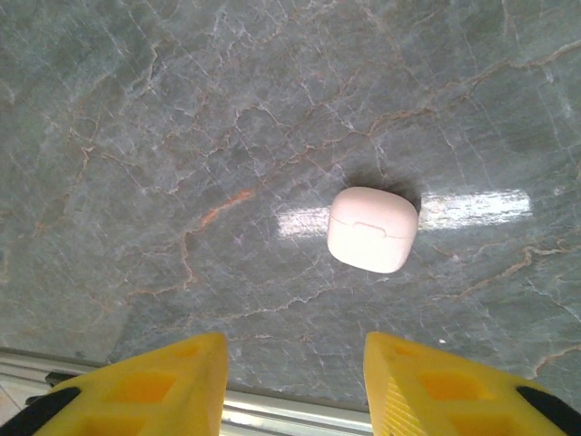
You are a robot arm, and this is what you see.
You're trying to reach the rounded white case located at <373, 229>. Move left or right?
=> Right.
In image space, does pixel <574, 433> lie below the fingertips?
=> Yes.
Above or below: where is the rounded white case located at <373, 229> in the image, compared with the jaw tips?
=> Above.
